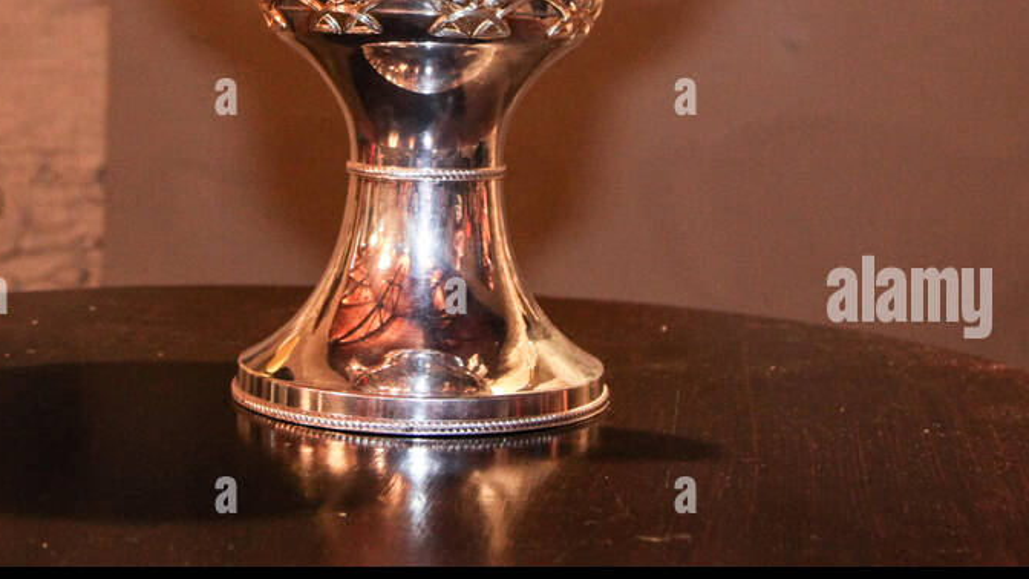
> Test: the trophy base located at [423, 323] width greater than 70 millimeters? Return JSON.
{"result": true}
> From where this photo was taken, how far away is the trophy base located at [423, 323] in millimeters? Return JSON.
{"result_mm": 1124}
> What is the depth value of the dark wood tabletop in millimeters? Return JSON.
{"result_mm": 1059}
